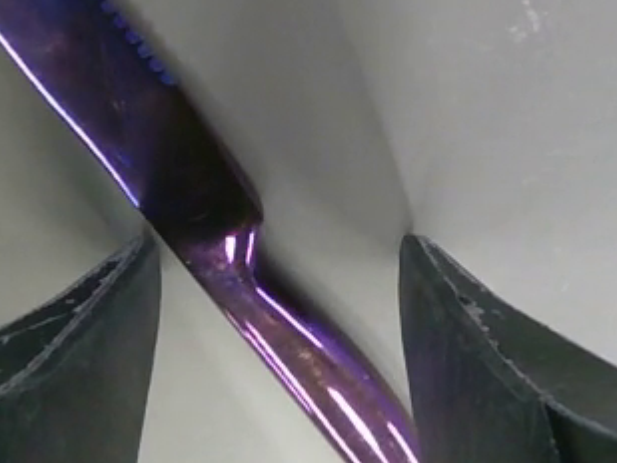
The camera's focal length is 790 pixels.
the surface at <292, 80> z distance from camera: 13.2 centimetres
farther-by the surface at <484, 262> vs the surface at <16, 30>: 3.4 centimetres
camera depth of the surface at <56, 96>: 13.1 centimetres
range the surface at <16, 30> to the surface at <484, 262>: 9.7 centimetres
spatial distance the surface at <522, 364> to the surface at <56, 96>: 8.7 centimetres
the surface at <522, 364> camera range: 8.9 centimetres
depth at the surface at <270, 136>: 13.8 centimetres
